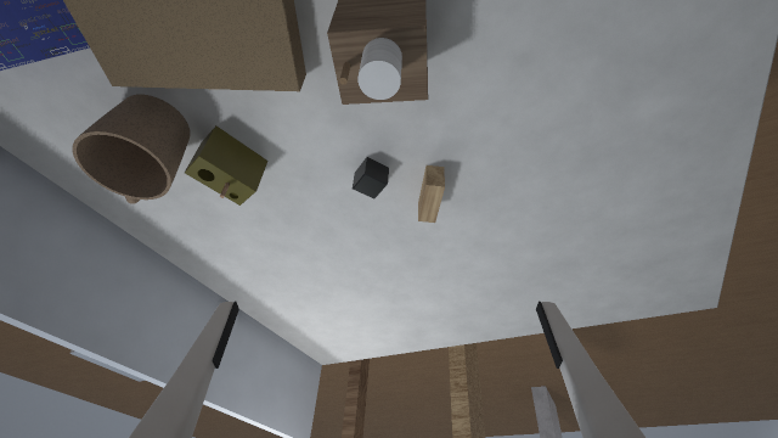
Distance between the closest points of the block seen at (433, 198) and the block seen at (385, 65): 13.3 cm
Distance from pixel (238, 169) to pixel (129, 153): 12.9 cm
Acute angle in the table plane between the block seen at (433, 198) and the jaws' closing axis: 85 degrees
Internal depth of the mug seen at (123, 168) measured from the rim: 7.1 cm
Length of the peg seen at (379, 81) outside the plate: 3.5 cm
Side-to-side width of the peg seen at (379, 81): 3.1 cm
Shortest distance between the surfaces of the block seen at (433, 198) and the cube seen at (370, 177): 4.4 cm
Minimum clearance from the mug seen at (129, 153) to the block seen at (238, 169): 0.7 cm
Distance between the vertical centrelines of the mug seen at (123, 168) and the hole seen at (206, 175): 7.3 cm
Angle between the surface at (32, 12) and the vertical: 66 degrees
